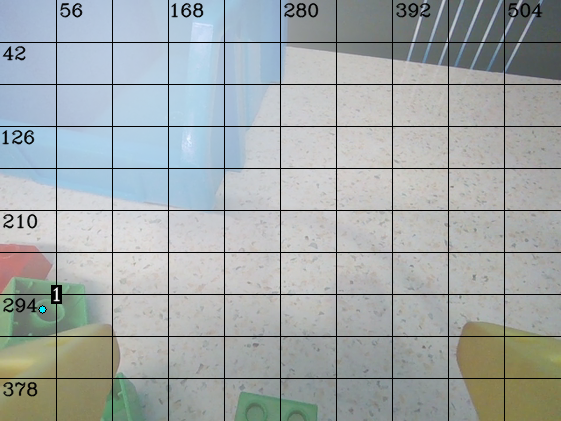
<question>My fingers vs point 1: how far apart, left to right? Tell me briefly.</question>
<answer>Something like 11.3 cm left.</answer>
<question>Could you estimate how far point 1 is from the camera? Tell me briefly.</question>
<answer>Its depth is about 15.7 cm.</answer>
